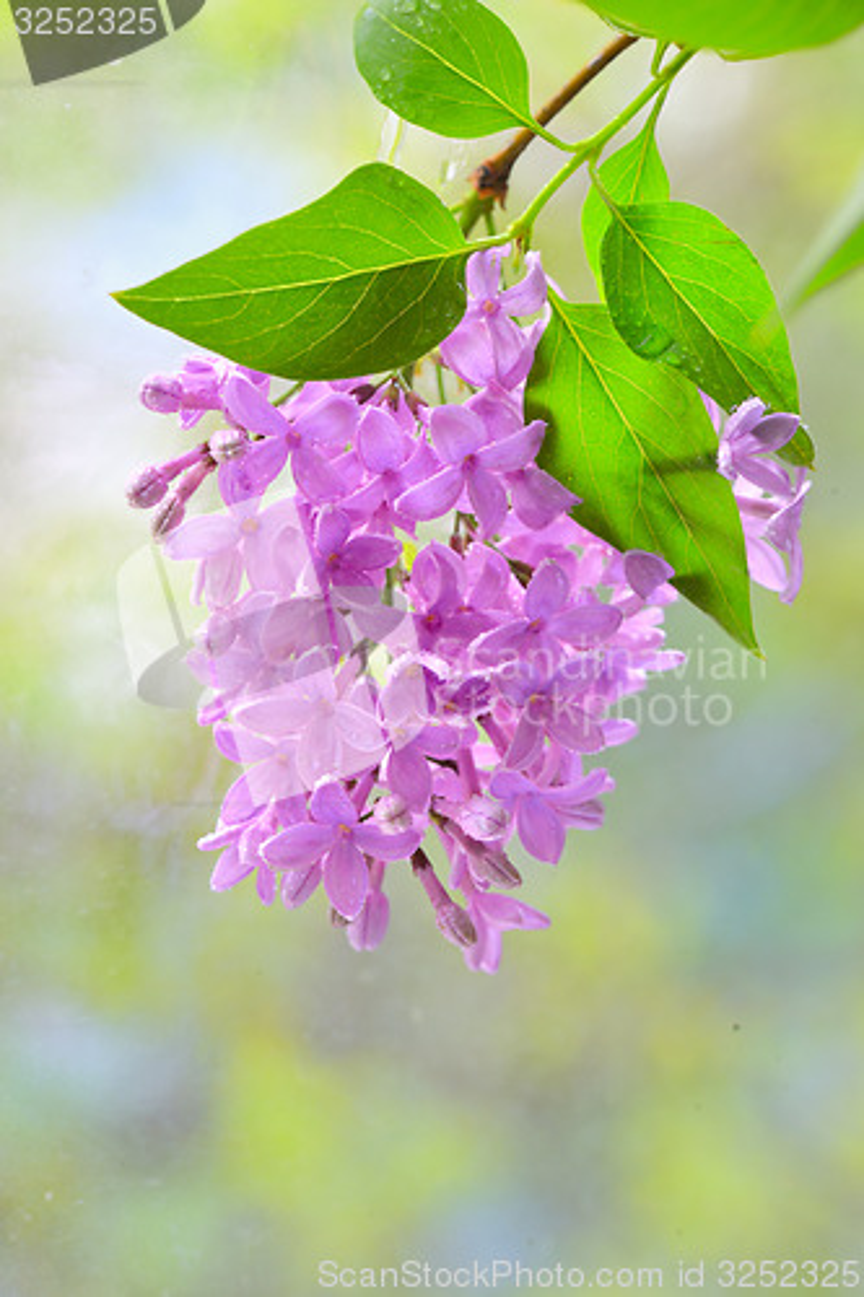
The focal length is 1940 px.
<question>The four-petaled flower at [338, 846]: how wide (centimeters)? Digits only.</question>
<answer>1.8</answer>
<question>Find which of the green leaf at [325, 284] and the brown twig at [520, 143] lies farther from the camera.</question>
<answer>brown twig</answer>
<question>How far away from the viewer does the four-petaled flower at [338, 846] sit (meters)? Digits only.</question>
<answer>0.266</answer>
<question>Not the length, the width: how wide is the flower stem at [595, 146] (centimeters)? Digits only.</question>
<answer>0.2</answer>
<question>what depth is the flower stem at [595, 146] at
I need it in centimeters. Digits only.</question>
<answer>26.9</answer>
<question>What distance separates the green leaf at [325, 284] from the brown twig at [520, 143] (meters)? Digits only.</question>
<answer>0.057</answer>
